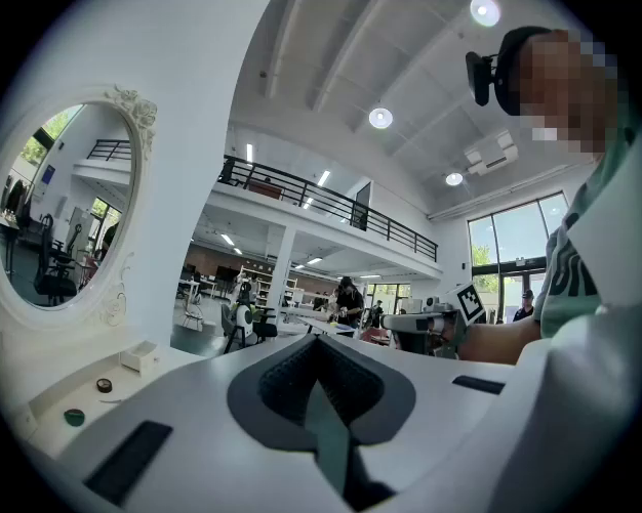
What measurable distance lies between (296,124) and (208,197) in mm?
2956

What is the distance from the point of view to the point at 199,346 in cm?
176.9

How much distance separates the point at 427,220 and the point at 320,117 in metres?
4.98

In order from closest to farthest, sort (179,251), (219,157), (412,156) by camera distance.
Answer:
(179,251) < (219,157) < (412,156)

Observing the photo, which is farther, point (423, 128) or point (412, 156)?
point (412, 156)

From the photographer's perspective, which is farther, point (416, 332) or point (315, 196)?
point (315, 196)

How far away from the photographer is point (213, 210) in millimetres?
2832

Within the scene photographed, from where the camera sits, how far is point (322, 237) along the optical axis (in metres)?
3.17

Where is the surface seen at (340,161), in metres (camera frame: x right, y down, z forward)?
(0.559, -2.653, 3.889)

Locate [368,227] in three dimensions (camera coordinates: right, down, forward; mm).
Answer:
(1190, -720, 3737)

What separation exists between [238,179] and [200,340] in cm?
317.4

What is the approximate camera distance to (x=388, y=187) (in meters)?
4.38

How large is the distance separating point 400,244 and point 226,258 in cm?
636.0

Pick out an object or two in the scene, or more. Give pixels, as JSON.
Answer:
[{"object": "box", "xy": [139, 356]}]

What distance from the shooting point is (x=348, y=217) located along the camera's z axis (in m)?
3.78

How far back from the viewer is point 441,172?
12.550 ft

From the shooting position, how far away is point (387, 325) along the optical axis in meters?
0.24

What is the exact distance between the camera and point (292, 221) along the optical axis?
2971mm
